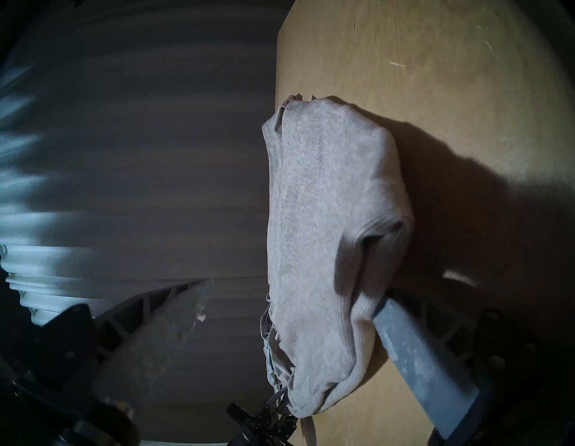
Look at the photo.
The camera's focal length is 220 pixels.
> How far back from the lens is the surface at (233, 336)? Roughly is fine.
The estimated depth of the surface at (233, 336) from the camera is 1.58 meters.
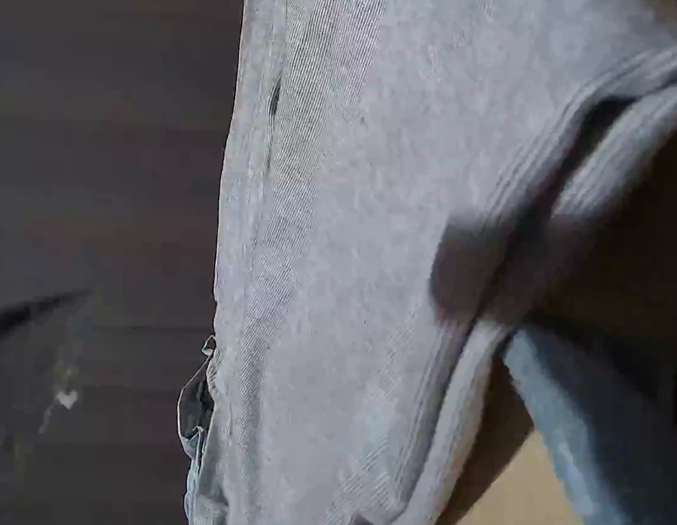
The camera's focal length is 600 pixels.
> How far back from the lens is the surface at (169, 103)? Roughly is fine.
The estimated depth of the surface at (169, 103) from the camera is 1.10 meters.
